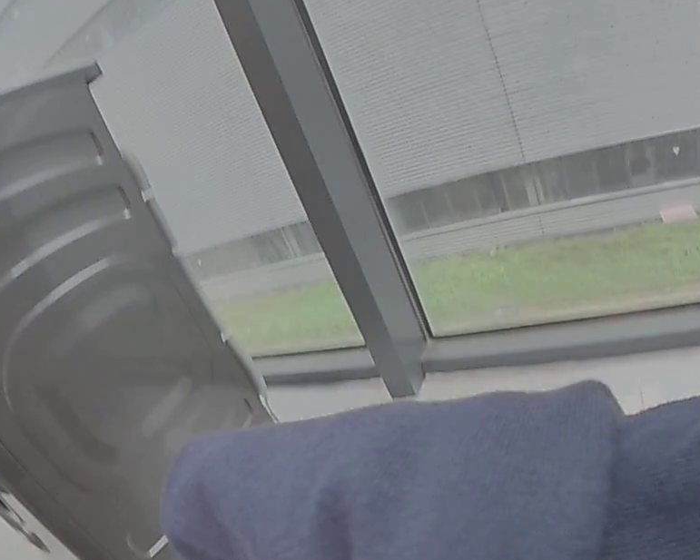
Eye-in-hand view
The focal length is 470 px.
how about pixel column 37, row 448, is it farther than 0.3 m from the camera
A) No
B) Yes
B) Yes
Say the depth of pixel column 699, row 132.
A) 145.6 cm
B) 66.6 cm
B) 66.6 cm
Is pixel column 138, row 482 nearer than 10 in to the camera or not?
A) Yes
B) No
B) No
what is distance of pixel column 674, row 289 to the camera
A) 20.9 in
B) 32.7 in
B) 32.7 in
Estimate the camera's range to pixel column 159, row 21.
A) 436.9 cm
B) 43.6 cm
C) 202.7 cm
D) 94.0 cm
D) 94.0 cm
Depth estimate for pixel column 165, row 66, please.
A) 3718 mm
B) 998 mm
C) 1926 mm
B) 998 mm
